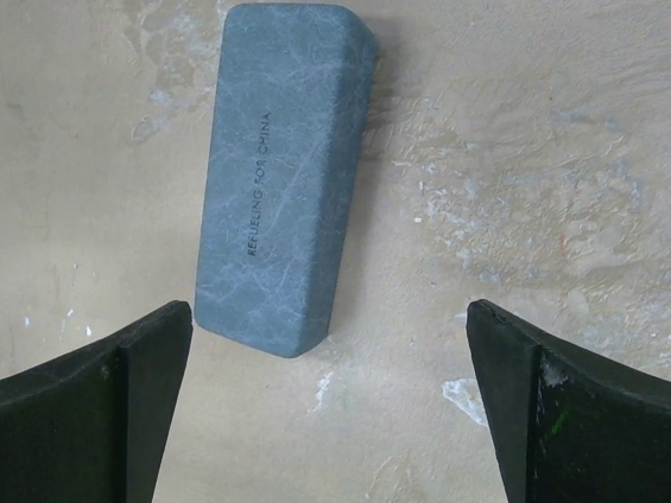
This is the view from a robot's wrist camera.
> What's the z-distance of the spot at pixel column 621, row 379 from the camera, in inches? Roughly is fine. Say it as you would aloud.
Three inches.
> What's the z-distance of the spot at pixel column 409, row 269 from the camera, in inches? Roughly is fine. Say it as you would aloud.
Nine inches.
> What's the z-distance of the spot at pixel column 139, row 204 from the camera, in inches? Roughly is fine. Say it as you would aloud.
Twelve inches.
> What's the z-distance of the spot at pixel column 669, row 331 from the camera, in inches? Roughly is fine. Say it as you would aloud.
Seven inches.
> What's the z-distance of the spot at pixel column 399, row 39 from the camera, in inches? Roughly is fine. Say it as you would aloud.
Nine inches.
